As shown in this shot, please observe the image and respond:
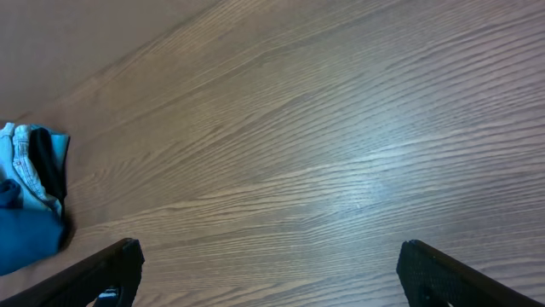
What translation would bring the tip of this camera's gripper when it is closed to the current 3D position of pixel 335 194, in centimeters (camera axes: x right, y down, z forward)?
(9.9, 2.8, 32.0)

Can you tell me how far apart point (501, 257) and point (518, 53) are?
0.25 metres

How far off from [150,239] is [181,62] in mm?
371

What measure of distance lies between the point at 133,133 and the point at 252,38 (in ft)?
1.11

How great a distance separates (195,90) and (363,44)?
0.33m

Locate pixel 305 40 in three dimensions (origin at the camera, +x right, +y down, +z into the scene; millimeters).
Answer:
(60, -189, 468)

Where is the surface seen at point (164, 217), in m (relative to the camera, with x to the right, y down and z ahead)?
(-0.210, 0.129, 0.550)

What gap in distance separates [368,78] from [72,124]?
2.420 feet

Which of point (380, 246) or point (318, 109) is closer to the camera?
point (380, 246)

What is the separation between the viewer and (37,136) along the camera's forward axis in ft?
2.16

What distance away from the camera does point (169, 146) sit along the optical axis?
22.35 inches

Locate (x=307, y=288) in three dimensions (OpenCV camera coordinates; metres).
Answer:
(0.057, 0.206, 0.415)

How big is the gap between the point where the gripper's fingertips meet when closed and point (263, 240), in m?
0.38

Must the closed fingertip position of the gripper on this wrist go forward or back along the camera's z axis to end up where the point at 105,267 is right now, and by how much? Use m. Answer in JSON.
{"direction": "back", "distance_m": 0.021}

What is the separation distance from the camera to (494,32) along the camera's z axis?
35.4 centimetres

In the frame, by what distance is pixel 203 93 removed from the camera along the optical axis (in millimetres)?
548

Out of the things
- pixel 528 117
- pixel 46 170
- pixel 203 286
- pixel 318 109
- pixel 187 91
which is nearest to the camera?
pixel 528 117

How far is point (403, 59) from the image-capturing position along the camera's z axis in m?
0.40

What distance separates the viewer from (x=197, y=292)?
0.50 meters

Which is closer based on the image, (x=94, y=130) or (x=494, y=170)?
(x=494, y=170)

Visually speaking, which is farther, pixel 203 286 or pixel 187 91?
pixel 187 91

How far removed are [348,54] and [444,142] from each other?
7.49 inches

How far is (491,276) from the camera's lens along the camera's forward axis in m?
0.33

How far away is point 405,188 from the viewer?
375 millimetres

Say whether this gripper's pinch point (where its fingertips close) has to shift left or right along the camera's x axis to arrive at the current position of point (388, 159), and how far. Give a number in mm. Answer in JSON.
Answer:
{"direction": "right", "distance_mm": 168}

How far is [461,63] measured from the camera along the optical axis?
1.198 feet

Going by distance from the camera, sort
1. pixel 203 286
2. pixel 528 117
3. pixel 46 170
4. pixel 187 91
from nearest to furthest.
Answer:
pixel 528 117 < pixel 203 286 < pixel 187 91 < pixel 46 170
